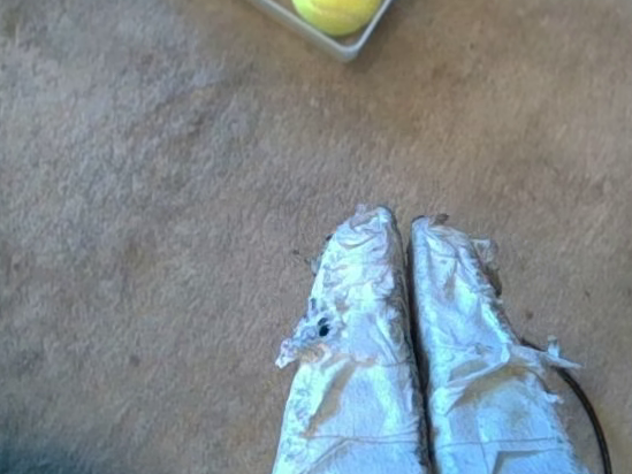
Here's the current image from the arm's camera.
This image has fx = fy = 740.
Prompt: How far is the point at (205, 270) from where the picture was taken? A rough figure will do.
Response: roughly 56 centimeters

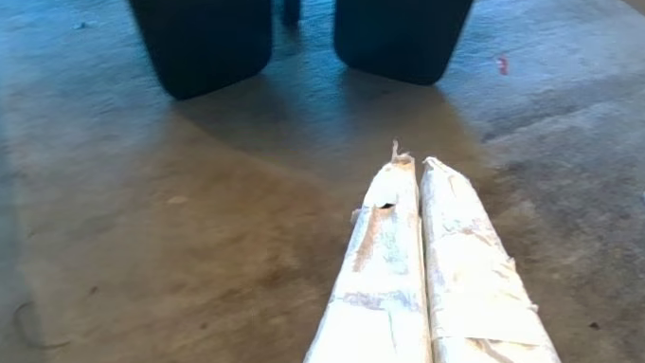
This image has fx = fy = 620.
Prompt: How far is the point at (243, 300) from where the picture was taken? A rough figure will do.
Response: roughly 88 centimeters

